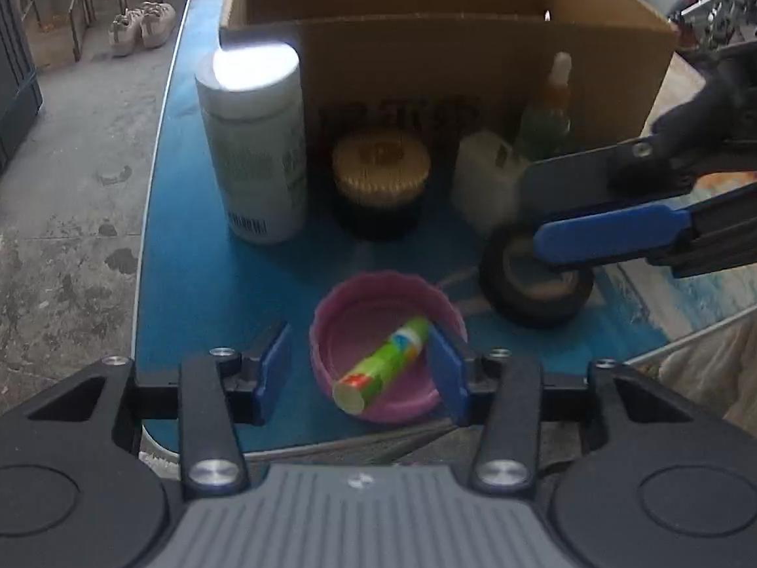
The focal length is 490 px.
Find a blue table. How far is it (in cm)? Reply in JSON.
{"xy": [197, 267], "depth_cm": 27.4}
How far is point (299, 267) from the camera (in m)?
0.277
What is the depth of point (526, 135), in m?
0.292
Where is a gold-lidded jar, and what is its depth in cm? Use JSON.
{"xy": [379, 183], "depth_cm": 26.8}
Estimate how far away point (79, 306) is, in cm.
83.0
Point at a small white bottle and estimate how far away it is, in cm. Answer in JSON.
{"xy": [485, 178], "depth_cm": 28.2}
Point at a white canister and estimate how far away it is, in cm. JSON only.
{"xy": [256, 144], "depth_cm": 23.2}
